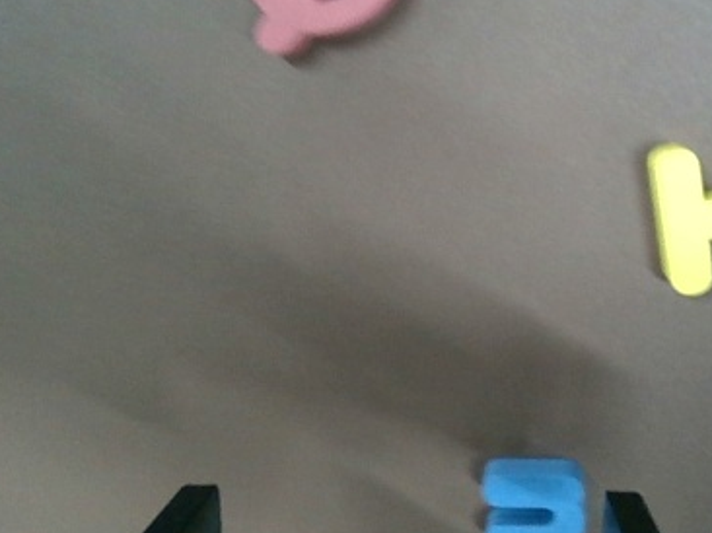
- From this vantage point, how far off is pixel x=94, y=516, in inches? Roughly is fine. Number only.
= 9
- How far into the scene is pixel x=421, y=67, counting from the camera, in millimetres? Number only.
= 159
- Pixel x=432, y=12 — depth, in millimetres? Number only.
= 155
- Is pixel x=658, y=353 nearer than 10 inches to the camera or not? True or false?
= True
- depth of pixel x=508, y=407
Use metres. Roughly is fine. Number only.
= 0.18
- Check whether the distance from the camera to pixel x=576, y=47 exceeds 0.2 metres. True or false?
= False
